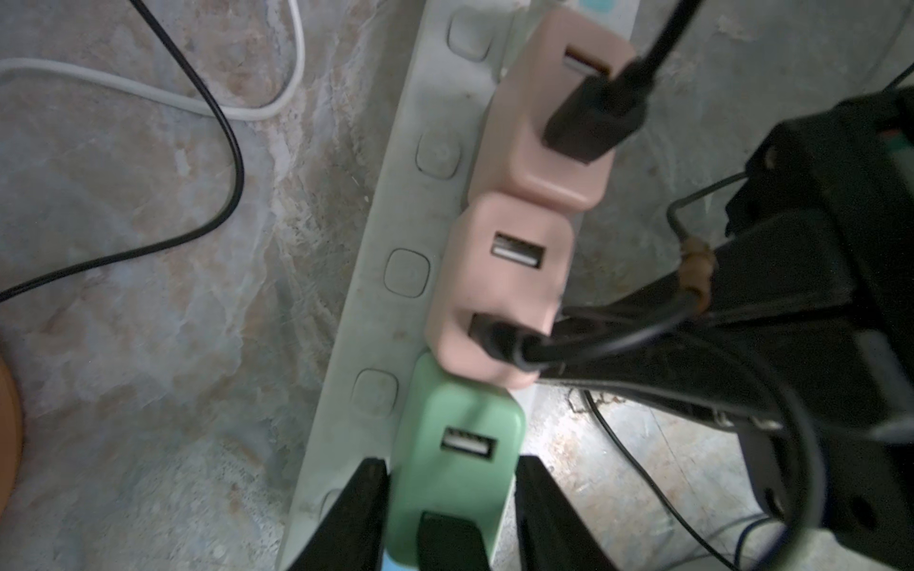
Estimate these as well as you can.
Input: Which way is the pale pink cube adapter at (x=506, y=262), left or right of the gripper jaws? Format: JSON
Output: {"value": "right"}
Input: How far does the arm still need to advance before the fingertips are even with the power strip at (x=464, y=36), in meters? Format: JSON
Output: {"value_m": 0.072}
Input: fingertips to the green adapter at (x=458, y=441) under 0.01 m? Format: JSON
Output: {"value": false}
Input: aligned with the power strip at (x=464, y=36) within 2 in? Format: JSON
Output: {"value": false}
